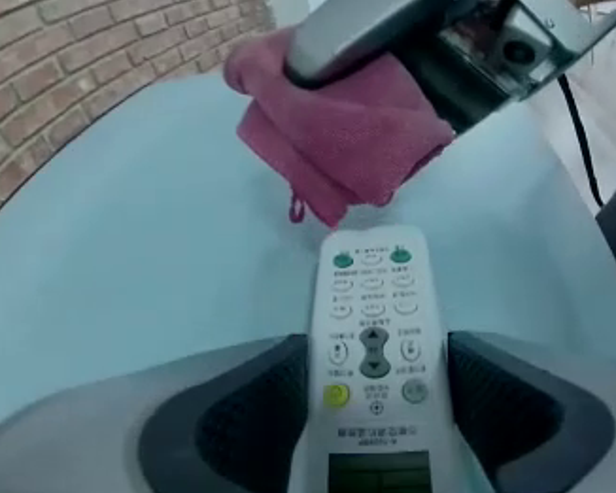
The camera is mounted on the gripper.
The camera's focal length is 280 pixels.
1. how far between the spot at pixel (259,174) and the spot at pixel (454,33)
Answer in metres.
about 0.180 m
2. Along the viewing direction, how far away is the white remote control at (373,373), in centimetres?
about 9.4 cm
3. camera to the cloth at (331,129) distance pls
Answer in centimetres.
about 10.2 cm
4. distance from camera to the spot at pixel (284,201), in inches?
about 8.0 in
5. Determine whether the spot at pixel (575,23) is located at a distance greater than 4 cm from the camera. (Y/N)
Y
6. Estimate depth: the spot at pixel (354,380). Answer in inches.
about 3.7 in
